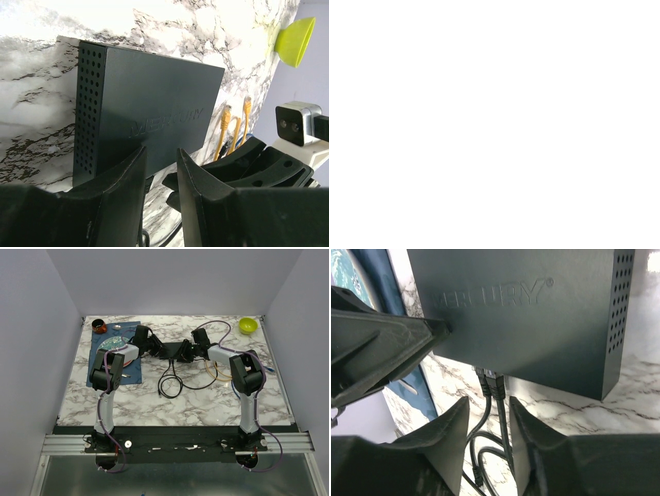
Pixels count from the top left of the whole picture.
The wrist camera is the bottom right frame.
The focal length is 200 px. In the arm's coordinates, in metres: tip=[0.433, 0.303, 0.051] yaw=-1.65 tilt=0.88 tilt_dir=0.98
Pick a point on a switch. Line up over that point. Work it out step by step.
Switch: pixel (527, 311)
Where the gripper would land: (516, 385)
Offset right in the picture: about 0.028 m
Offset up in the picture: about 0.067 m
Picture right, in the arm's axes = (cos(yaw), sin(yaw)) = (cos(-1.65), sin(-1.65)) = (-0.079, -0.997)
Picture up, in the arm's axes = (-sin(yaw), cos(yaw)) = (0.997, -0.079)
Move = offset right * picture right + offset up * picture up = 0.028 * (-0.079, -0.997) + 0.067 * (0.997, -0.079) = (0.065, -0.033) m
New position = tip + move = (0.433, 0.303) + (0.065, -0.033) = (0.498, 0.270) m
Length of the move = sqrt(0.065^2 + (-0.033)^2) = 0.073 m
Lined up already (within 0.02 m)? 0.073 >= 0.02, so no
